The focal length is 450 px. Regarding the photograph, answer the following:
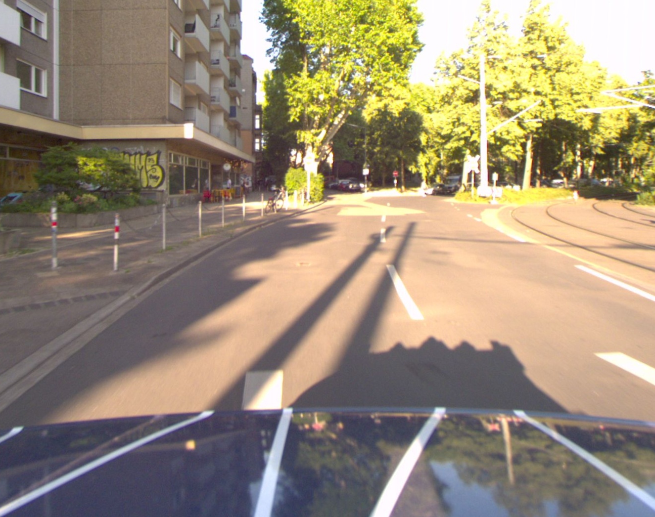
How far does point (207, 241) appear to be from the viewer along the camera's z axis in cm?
1157

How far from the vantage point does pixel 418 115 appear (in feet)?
188

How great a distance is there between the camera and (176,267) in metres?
8.35

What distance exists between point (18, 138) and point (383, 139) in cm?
4786

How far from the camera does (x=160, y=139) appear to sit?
20553 millimetres

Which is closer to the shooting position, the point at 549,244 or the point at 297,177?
the point at 549,244

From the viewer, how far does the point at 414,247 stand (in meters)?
10.7

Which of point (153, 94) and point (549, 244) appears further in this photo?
point (153, 94)

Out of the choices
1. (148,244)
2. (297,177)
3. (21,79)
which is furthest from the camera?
(297,177)

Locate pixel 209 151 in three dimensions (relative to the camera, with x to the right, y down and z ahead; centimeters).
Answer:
(-816, -727, 2940)

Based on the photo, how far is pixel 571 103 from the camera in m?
37.0

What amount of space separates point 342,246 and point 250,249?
2.25m

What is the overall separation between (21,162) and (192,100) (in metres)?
10.7

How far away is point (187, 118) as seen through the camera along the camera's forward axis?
1061 inches

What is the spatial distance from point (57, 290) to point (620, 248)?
449 inches

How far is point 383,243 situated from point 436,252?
162 cm

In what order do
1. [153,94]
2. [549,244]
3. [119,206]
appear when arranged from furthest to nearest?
[153,94] > [119,206] > [549,244]

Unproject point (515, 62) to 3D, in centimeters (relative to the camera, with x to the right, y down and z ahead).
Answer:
(1470, -1548, 3483)

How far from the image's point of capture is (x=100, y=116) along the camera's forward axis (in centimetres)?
2063

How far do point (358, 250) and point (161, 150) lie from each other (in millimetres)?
14817

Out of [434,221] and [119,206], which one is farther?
[434,221]

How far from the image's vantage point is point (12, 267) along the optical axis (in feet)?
25.1

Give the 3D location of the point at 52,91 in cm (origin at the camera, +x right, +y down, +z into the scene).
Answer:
(-1345, -805, 1985)
